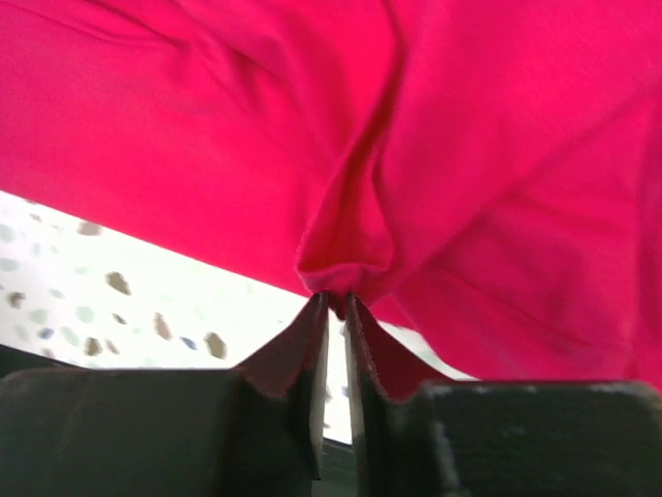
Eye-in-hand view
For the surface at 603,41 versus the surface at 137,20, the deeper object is the surface at 137,20.
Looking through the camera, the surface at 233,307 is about 9 inches away.
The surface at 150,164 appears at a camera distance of 9 inches.
